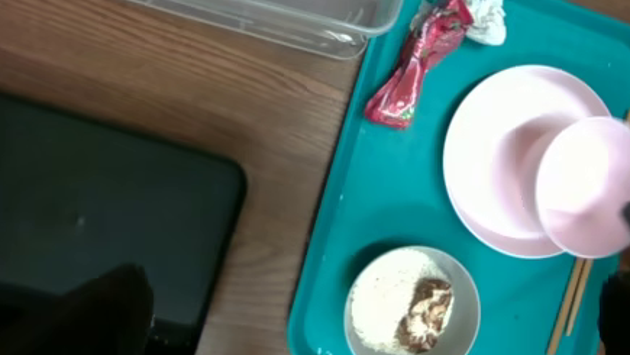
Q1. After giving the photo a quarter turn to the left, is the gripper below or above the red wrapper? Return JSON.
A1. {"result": "below"}

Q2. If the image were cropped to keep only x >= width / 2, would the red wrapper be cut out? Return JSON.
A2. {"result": "no"}

